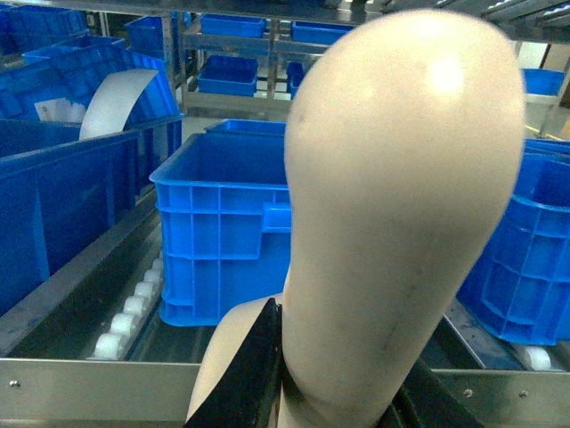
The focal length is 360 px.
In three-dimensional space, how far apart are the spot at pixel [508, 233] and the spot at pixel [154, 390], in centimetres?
40.2 centimetres

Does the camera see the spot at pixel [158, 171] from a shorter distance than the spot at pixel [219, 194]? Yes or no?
no

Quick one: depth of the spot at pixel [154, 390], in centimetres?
33.0 centimetres

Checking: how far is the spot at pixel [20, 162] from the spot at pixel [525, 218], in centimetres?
52.8 centimetres

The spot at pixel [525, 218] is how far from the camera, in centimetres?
37.7 centimetres

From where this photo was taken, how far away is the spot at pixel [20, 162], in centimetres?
37.0 centimetres

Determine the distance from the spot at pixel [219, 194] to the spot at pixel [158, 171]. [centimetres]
9.8 centimetres

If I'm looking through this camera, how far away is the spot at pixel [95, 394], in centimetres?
32.9 centimetres

